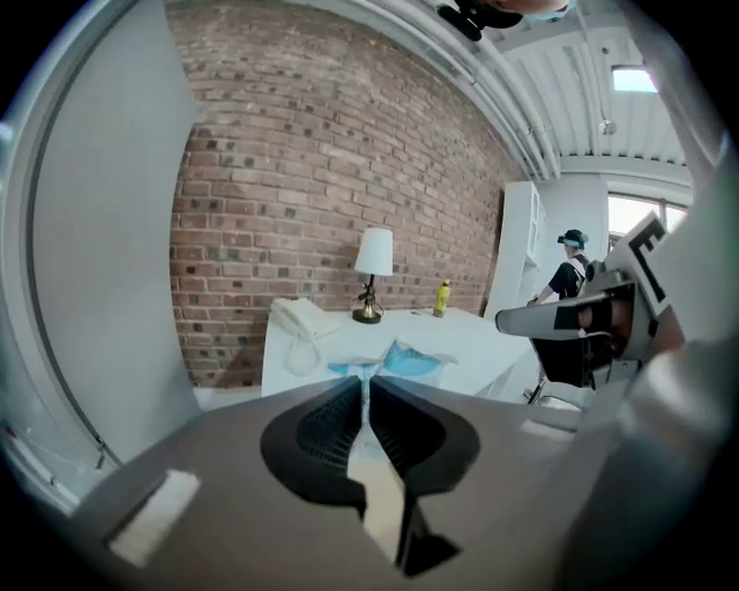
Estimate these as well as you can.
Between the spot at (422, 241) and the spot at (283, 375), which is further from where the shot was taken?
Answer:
The spot at (422, 241)
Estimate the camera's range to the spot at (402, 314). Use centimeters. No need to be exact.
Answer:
91 centimeters
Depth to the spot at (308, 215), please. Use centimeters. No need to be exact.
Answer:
65 centimeters
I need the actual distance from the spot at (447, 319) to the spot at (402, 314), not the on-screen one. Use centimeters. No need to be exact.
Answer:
28 centimeters
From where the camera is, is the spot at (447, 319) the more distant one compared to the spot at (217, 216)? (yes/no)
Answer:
Yes
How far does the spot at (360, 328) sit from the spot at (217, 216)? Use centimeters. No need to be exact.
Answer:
69 centimeters
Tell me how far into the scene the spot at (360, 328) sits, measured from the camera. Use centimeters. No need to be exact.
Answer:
67 centimeters
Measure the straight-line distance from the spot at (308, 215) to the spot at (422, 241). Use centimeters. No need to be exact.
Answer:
64 centimeters
